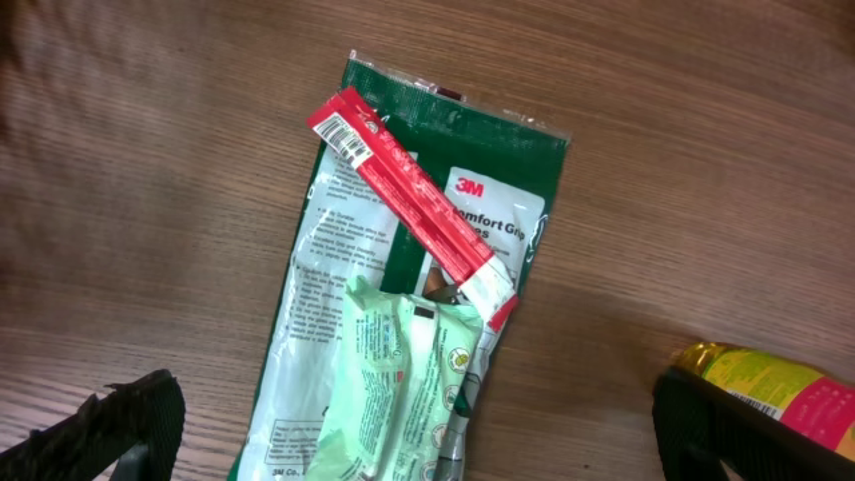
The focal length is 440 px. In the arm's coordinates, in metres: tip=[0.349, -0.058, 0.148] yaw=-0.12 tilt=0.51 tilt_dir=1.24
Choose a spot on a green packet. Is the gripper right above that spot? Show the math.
Green packet: at (401, 307)
Where the gripper would land: (398, 318)
Offset right in the image ≈ 0.002 m
Offset up in the image ≈ 0.004 m
Image right, in the arm's axes = (cos(yaw), sin(yaw)) = (cos(-0.12), sin(-0.12)) = (0.993, -0.120)
Image up, in the arm's axes = (-sin(yaw), cos(yaw)) = (0.120, 0.993)
Move = offset right × image right + offset up × image up = 0.002 × (0.993, -0.120) + 0.004 × (0.120, 0.993) = (0.002, 0.004) m
Goal = tip + move = (0.349, -0.058) + (0.002, 0.004) = (0.351, -0.054) m
Length of the move = √(0.002² + 0.004²) = 0.004 m
Lined up (within 0.02 m)? 0.004 < 0.02, so yes
